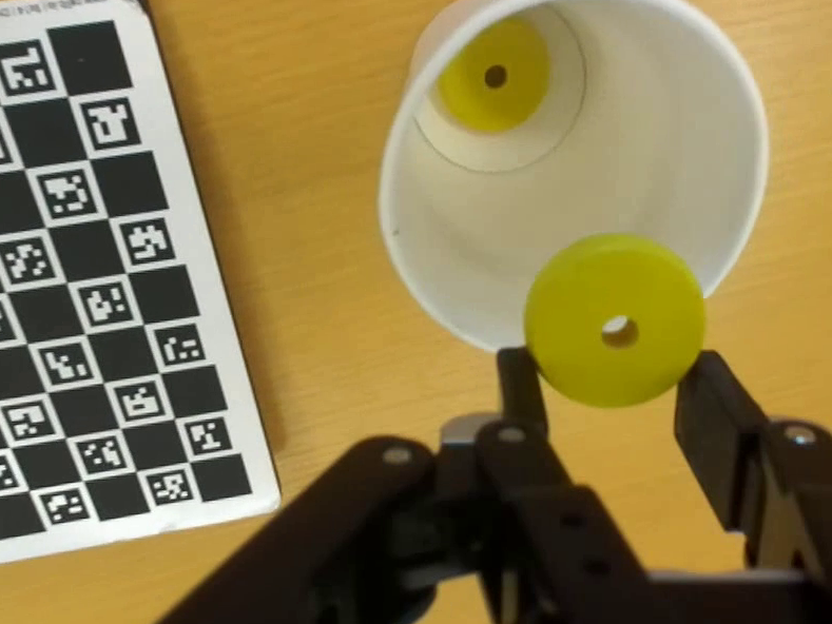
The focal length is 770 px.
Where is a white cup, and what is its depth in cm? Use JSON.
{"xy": [669, 154], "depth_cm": 21.2}
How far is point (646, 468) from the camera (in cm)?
35.7
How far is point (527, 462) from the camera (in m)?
0.12
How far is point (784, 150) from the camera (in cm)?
29.2
